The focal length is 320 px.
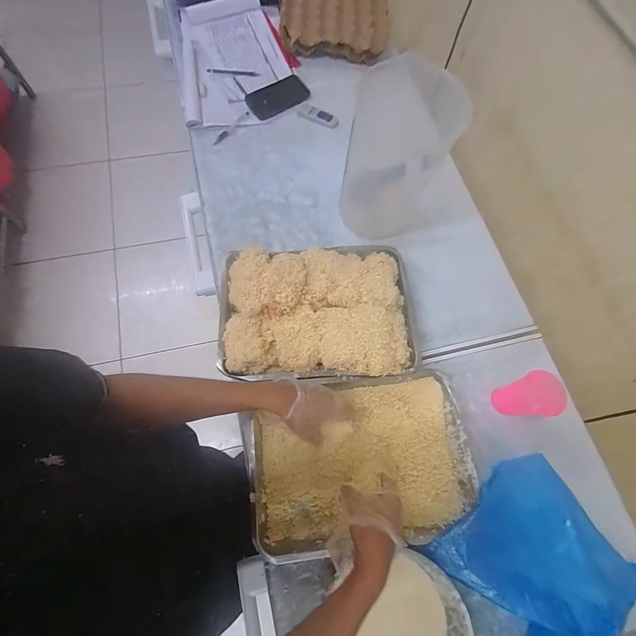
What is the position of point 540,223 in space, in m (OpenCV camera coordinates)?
(0.599, -0.251, 0.911)

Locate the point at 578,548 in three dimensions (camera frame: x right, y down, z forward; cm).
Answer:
(40.8, 36.3, 50.5)

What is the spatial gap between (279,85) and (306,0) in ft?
1.14

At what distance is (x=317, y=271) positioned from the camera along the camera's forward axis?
650mm

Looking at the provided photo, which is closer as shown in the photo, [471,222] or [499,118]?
[471,222]

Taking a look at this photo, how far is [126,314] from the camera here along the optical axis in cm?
168.6

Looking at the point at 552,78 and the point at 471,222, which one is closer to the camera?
the point at 471,222

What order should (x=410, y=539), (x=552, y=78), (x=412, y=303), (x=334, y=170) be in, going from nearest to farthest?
(x=410, y=539) < (x=412, y=303) < (x=334, y=170) < (x=552, y=78)

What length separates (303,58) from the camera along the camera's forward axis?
1005mm

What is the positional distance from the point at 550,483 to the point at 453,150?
3.931 feet

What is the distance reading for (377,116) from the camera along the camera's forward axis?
67.1cm

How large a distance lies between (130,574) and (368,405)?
0.44 m

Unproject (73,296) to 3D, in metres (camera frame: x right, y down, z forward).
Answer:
(-1.379, -0.119, 1.744)

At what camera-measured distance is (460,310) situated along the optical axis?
2.446ft

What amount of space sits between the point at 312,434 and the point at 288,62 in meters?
1.11

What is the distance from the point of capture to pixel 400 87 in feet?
2.07

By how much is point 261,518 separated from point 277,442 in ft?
0.41

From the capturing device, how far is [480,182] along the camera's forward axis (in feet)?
4.03

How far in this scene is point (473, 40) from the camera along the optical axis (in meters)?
1.06

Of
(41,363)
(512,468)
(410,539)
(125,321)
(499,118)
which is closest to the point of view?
(41,363)

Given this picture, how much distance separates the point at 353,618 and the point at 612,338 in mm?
844

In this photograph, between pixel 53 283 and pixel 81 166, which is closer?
pixel 53 283

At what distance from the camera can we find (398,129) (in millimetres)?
664
